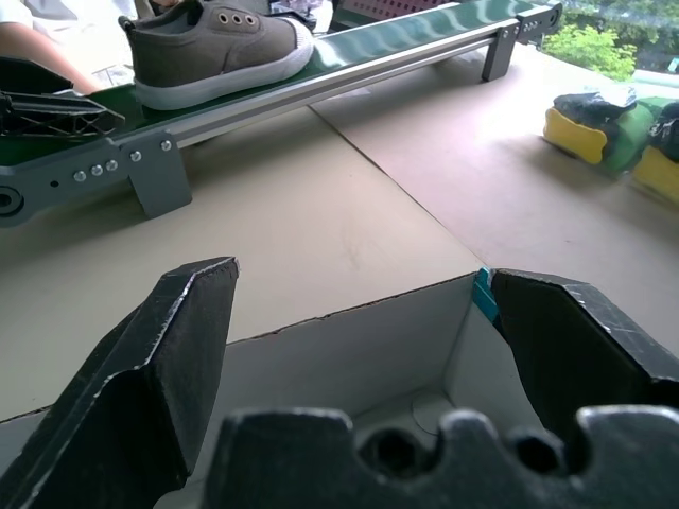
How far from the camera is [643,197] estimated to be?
37.0cm

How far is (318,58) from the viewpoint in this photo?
41.5 centimetres

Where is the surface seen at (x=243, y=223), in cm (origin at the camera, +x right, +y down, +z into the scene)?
(-7.4, -2.6, 34.6)

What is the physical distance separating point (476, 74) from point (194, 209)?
1.453 feet

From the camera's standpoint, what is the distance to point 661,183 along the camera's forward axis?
1.218ft

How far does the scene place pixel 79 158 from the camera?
27.2cm

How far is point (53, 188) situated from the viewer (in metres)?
0.270

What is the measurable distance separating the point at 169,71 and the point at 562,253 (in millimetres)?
328

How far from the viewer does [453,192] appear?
0.383m

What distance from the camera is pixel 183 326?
0.222ft

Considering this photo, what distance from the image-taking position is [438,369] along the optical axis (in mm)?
218

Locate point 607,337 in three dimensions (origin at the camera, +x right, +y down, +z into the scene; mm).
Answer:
(42, 13, 64)

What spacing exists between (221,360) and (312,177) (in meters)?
0.325

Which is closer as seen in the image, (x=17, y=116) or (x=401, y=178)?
(x=17, y=116)

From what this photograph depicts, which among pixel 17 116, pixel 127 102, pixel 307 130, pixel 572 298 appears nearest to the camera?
pixel 572 298

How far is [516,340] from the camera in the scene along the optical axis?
9.2 cm

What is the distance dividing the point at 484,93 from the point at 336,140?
227mm

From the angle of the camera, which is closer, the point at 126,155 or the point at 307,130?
the point at 126,155

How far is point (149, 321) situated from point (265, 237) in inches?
10.80

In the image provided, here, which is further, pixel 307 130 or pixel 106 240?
pixel 307 130

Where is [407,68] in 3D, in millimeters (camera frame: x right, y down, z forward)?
(81, -205, 457)

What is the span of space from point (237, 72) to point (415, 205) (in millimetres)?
187

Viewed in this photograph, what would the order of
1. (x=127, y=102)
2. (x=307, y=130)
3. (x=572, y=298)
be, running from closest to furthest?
(x=572, y=298), (x=127, y=102), (x=307, y=130)
